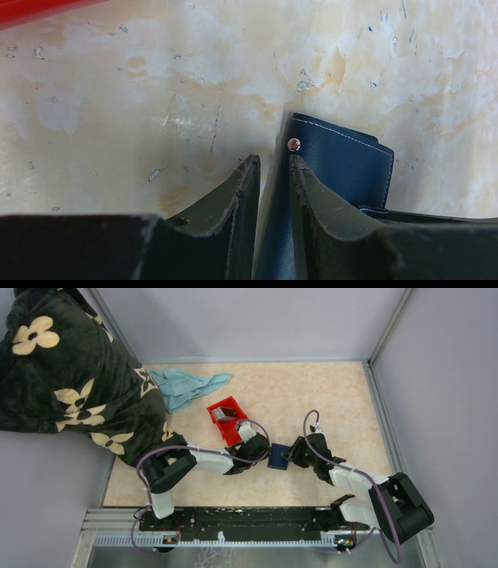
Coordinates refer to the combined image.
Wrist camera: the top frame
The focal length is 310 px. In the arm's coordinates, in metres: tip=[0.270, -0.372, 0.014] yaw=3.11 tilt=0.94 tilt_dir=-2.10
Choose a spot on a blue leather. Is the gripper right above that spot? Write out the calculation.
Blue leather: at (336, 166)
Spot straight below the gripper: (261, 160)
Offset right in the picture ~ 0.037 m
Offset up in the picture ~ -0.005 m
Picture right, in the arm's axes = (cos(yaw), sin(yaw)) = (cos(3.11), sin(3.11)) = (-1.000, 0.032)
Picture up, in the arm's axes = (-sin(yaw), cos(yaw)) = (-0.032, -1.000)
Move = offset right * picture right + offset up * picture up = 0.037 * (-1.000, 0.032) + (-0.005) * (-0.032, -1.000) = (-0.037, 0.006) m
Target = tip + move = (0.270, -0.372) + (-0.037, 0.006) = (0.233, -0.366) m
Distance to move = sqrt((-0.037)**2 + 0.006**2) = 0.037 m
Lined up (within 0.02 m)? 0.037 >= 0.02, so no
